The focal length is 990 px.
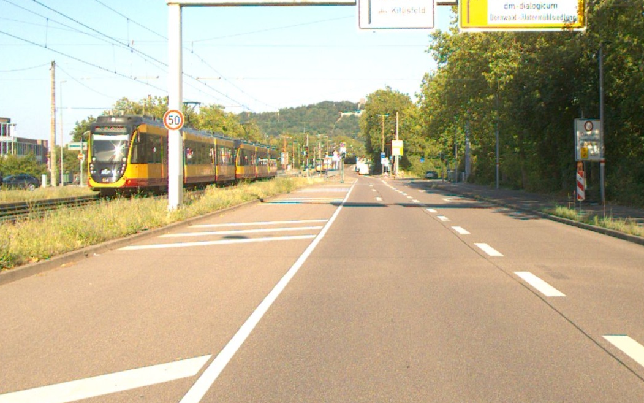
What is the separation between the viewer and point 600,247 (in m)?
19.7

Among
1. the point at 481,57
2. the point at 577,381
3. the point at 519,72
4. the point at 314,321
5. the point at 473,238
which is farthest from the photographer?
the point at 481,57

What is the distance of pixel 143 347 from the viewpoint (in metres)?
8.57

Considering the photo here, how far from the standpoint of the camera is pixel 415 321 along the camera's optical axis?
9.92m

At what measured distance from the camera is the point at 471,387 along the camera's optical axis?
22.6ft

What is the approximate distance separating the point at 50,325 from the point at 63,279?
3.77m

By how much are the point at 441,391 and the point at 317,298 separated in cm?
490

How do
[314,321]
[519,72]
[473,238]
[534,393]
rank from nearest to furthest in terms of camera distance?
[534,393] < [314,321] < [473,238] < [519,72]

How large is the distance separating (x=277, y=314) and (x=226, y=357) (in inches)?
90.2

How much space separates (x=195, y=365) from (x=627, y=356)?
3502mm

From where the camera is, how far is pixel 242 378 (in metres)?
7.32

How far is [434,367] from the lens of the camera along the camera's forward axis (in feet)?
24.9

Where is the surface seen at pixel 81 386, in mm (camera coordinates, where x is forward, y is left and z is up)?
(6979, 1640, -1201)

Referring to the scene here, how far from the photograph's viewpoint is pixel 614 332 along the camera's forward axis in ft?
30.2

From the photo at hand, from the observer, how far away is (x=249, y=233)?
2273cm

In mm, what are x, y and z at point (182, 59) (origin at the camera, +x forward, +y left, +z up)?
(29169, 4065, 3949)

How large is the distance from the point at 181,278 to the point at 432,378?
712 centimetres

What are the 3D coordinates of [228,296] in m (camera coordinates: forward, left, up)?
(11.77, 1.08, -1.06)

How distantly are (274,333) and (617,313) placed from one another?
388 cm

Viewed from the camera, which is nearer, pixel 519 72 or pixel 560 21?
pixel 560 21

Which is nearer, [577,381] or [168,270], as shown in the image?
[577,381]

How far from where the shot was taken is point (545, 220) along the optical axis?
95.7 feet
